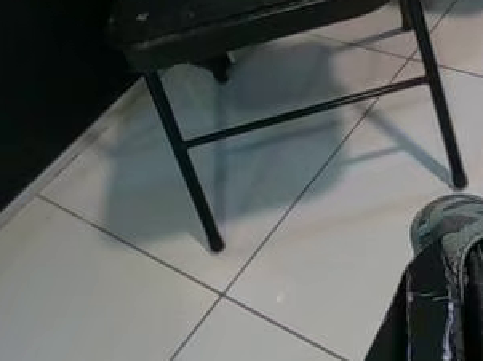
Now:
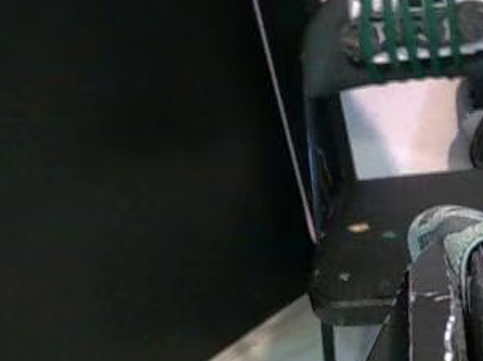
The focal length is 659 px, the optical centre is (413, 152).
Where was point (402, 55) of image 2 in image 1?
out of view
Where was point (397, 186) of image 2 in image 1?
out of view
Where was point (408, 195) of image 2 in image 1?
out of view
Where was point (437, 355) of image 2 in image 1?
on the gripper
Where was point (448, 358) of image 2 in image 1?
on the gripper
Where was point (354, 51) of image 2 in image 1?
out of view
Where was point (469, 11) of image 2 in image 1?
out of view
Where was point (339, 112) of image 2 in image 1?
out of view
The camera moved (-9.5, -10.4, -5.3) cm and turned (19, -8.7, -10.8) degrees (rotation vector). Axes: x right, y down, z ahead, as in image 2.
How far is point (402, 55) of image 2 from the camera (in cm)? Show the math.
Match in image 1: out of view, so can't triangulate
Depth by eye ≈ 101.2 cm
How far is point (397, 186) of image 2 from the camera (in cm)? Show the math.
Match in image 1: out of view, so can't triangulate
Depth by eye ≈ 109.7 cm
